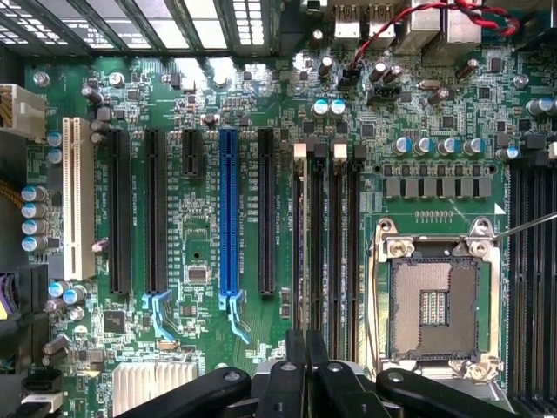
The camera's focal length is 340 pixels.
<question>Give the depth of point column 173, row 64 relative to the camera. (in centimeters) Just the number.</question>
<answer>19.2</answer>
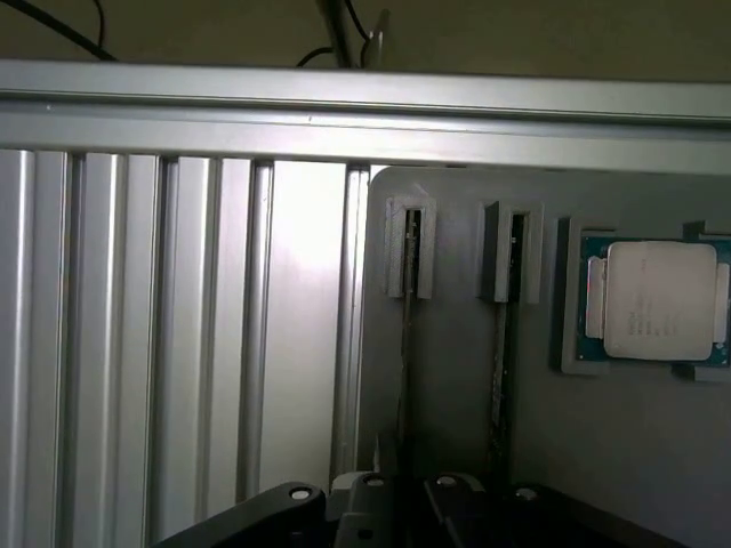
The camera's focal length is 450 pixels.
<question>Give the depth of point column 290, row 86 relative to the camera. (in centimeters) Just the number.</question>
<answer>18.1</answer>
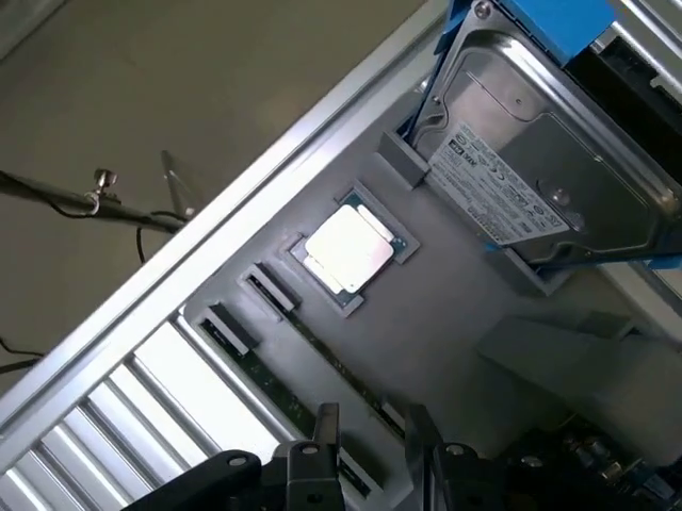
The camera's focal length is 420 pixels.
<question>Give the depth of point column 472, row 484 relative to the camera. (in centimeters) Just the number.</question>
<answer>8.8</answer>
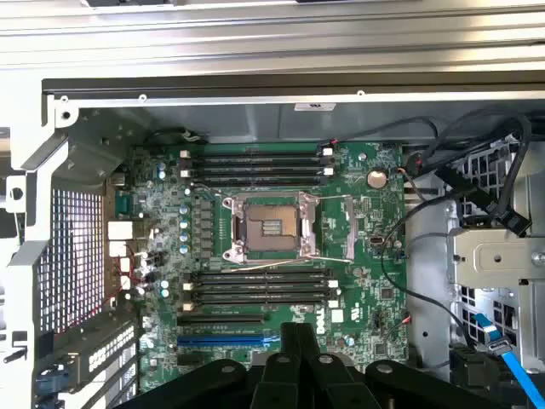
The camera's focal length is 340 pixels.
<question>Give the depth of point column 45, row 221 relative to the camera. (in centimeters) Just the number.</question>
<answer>22.2</answer>
